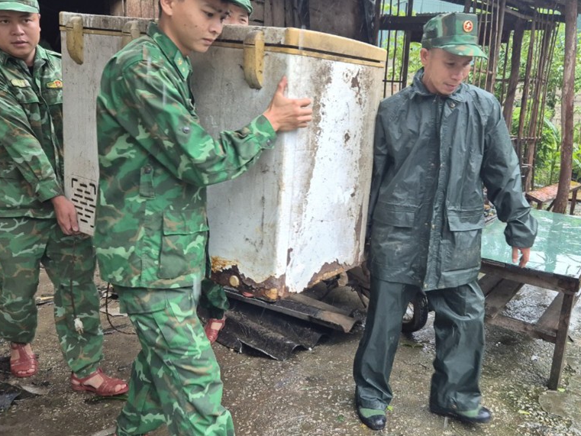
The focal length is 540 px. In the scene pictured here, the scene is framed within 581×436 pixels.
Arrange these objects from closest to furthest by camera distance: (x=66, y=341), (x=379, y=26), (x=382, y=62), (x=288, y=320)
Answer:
1. (x=382, y=62)
2. (x=66, y=341)
3. (x=288, y=320)
4. (x=379, y=26)

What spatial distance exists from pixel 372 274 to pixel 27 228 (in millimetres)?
1751

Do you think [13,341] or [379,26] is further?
[379,26]

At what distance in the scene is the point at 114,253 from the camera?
191cm

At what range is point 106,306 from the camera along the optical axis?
360cm

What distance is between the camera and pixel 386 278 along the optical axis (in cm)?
263

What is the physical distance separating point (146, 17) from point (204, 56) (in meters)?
2.85

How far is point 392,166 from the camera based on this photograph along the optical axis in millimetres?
2616

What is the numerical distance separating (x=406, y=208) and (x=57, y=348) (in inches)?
94.6

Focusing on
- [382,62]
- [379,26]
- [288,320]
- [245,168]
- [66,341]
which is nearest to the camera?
[245,168]

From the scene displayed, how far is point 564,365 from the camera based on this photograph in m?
3.39

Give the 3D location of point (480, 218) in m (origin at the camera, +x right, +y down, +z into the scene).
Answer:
(0.94, 0.00, 2.64)

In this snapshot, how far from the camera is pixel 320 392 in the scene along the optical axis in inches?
122

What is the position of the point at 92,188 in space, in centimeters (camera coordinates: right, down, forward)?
(-84, -13, 238)

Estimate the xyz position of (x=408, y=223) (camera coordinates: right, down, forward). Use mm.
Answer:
(562, 25, 2573)

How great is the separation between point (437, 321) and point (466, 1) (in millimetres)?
4156

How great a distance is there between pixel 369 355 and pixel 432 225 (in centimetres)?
75

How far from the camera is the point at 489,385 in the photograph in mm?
3196

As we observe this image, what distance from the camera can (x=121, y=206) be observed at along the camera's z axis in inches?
74.6

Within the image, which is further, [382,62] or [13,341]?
[13,341]

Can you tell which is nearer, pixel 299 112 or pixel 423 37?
pixel 299 112

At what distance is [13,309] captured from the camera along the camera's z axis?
2933mm

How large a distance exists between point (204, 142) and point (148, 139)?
0.21 m
